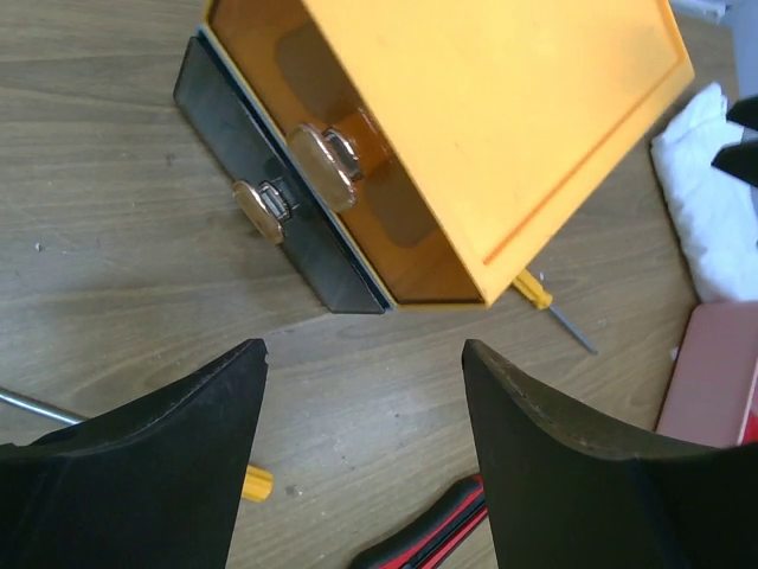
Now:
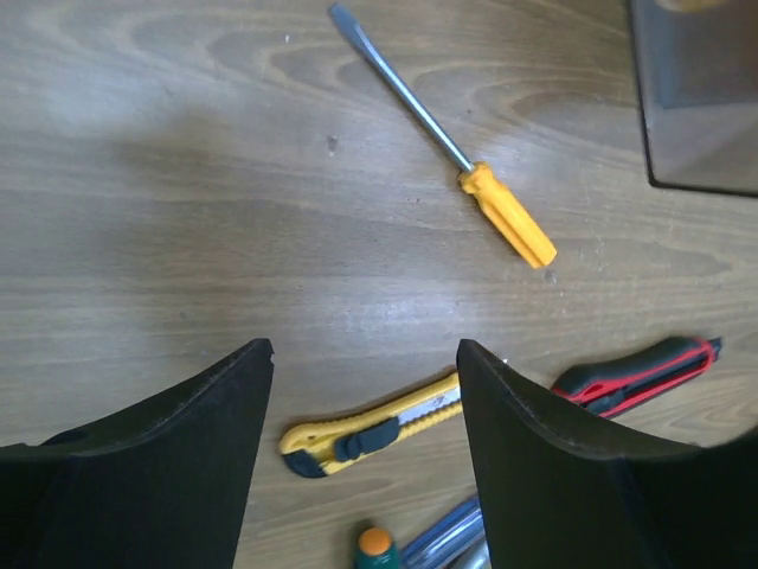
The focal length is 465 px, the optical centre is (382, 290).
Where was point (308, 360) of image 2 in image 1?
out of view
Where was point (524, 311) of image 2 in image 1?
[277, 532]
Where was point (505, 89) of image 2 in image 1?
[176, 366]
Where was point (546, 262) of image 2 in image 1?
[264, 495]
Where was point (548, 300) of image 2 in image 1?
[301, 511]
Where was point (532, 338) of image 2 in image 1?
[298, 551]
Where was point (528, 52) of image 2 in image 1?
[190, 329]
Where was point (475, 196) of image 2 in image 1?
hidden
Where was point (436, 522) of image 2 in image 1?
out of view
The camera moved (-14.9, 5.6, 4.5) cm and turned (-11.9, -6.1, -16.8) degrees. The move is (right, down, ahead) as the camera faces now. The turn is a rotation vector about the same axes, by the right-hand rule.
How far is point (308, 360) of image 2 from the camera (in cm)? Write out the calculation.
Same point in image 1: out of view, so can't triangulate
Estimated depth ≈ 22.7 cm
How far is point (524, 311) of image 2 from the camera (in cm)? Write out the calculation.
Same point in image 1: (277, 532)
Lens distortion: small
Without the rotation = (277, 532) rotated by (11.9, 6.1, 16.8) degrees = (288, 388)
Disparity in x = 288 - 524 = -236 px
Pixels from centre = 288 - 382 = -94 px
Depth = (focal length × move right - pixels from centre × move ahead) / disparity = (465 × (-14.9) - (-94) × 4.5) / (-236) = (-6928.5 - (-423)) / (-236) = -6505.5 / (-236) = 27.6 cm
